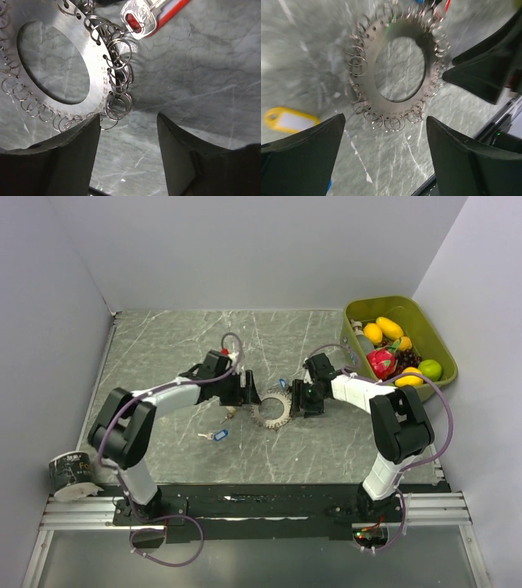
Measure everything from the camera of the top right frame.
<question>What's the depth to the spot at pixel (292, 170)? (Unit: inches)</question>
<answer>2.8</answer>
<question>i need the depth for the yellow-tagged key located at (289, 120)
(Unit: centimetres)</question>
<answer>15.2</answer>
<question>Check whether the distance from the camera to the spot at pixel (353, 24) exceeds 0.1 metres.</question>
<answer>yes</answer>
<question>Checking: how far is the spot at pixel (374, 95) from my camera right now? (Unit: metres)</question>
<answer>0.204</answer>
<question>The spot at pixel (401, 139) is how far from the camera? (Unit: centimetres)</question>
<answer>25.3</answer>
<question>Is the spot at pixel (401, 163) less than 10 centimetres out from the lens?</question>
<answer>no</answer>
